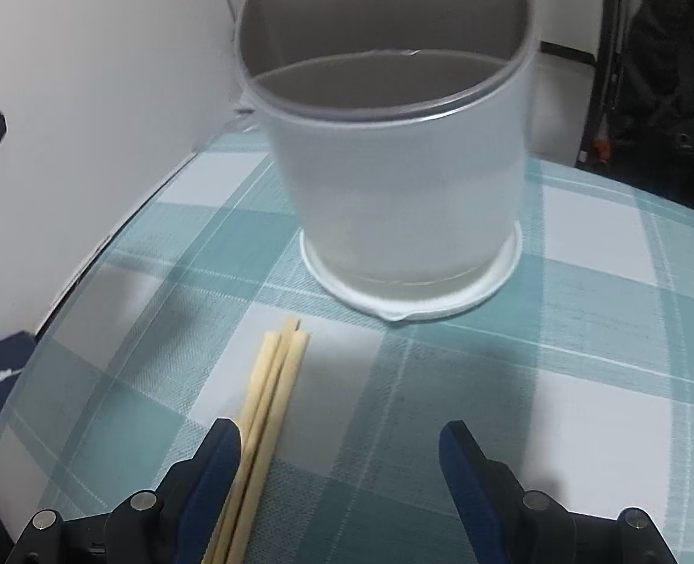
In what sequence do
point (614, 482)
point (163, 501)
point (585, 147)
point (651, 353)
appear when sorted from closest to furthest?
point (163, 501) < point (614, 482) < point (651, 353) < point (585, 147)

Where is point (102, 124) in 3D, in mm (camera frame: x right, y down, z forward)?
(-647, -448, 771)

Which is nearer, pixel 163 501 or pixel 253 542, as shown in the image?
pixel 163 501

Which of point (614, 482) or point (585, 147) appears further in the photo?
point (585, 147)

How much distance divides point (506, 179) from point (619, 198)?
0.532 ft

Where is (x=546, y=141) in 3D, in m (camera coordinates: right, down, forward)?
(0.631, -0.469, 0.998)

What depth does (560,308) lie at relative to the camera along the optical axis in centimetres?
15.9

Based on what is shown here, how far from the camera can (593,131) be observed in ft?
2.54

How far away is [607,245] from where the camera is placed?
0.593ft

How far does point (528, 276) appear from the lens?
6.91 inches

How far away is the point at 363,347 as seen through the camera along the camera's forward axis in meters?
0.16

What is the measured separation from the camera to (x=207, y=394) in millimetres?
158

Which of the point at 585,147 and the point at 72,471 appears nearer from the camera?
the point at 72,471

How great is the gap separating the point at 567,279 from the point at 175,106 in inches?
45.53

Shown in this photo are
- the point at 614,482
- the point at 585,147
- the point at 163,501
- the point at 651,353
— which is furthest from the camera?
the point at 585,147

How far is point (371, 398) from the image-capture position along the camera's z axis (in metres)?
0.15

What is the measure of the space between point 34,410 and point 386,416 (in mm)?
219

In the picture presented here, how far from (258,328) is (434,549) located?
0.13m

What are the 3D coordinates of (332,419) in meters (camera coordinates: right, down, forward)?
(-0.006, 0.056, 0.143)

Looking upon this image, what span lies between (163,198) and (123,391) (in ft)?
0.57

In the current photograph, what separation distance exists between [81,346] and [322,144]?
0.653 feet

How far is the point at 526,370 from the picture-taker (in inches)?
5.62

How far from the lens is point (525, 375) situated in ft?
0.46
